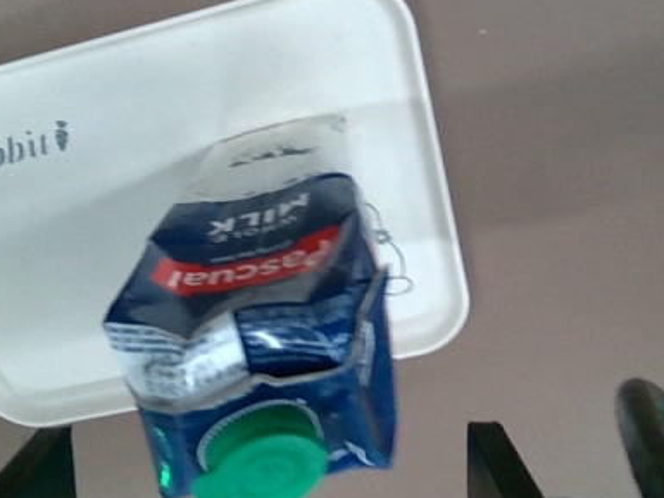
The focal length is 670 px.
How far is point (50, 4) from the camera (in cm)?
33.5
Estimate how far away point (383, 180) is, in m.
0.36
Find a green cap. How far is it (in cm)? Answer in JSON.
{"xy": [256, 469], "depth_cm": 16.3}
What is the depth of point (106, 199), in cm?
36.8
